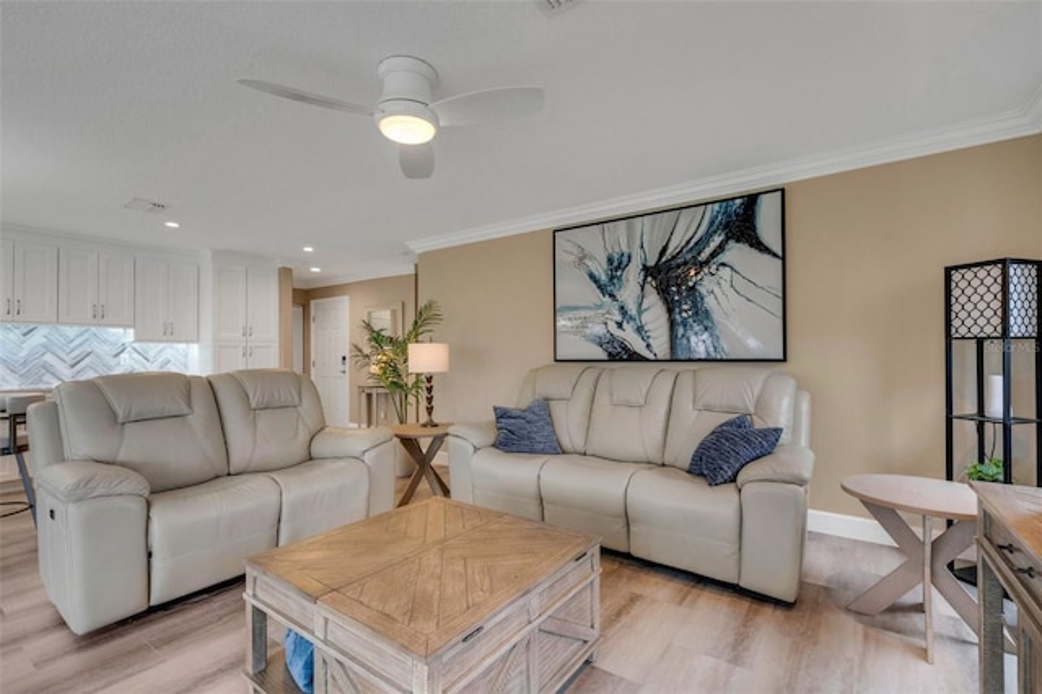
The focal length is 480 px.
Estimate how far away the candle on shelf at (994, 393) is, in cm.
239.7
